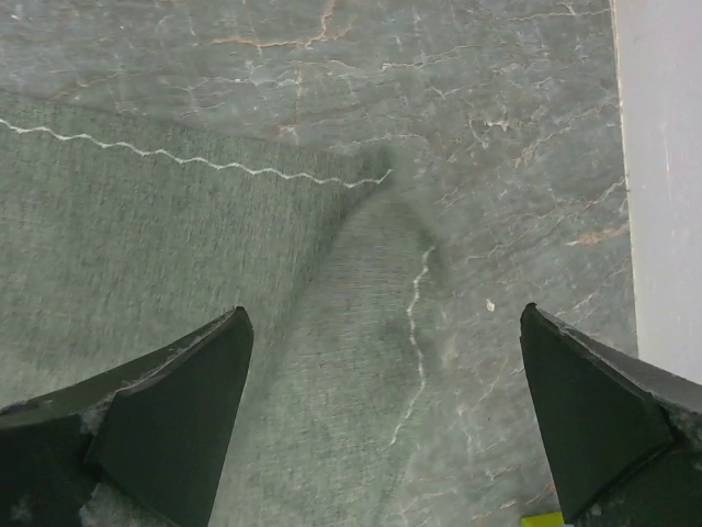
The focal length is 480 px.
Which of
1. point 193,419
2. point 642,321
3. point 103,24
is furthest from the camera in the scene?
point 642,321

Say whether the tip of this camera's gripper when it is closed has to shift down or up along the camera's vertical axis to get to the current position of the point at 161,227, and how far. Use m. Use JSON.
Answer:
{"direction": "up", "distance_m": 0.040}

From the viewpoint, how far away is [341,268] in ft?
1.12

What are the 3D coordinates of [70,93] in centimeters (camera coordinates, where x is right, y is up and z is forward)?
(-17.4, 10.6, 31.0)

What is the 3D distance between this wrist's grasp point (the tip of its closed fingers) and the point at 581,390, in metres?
0.07

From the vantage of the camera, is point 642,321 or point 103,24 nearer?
point 103,24

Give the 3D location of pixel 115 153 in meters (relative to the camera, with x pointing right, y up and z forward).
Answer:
(-0.149, 0.070, 0.313)

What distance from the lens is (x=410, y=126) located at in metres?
0.36

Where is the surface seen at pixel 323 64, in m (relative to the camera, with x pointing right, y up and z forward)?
(-0.020, 0.146, 0.350)

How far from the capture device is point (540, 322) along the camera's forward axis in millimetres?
128

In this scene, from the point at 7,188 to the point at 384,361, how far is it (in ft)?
0.85

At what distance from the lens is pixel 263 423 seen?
0.32 metres

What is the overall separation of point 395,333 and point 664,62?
0.35m

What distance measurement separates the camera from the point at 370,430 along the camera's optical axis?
33.8cm

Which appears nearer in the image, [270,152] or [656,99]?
[270,152]

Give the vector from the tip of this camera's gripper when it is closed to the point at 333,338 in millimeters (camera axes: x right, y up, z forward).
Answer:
(-22, -36, 188)

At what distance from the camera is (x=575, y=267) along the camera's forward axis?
15.40 inches

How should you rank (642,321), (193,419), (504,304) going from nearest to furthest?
(193,419) < (504,304) < (642,321)

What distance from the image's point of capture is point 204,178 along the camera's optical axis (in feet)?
1.07

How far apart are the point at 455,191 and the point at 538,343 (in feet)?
0.84

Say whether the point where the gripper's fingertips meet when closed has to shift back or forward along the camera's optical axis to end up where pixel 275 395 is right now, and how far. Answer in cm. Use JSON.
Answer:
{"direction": "forward", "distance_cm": 17.6}

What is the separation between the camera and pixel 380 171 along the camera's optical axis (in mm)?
355

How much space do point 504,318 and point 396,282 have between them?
0.313 feet

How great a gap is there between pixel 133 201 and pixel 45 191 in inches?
1.90

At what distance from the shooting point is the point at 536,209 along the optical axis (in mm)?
386

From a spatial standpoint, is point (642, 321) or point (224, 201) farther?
point (642, 321)

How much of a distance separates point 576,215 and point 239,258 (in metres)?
0.28
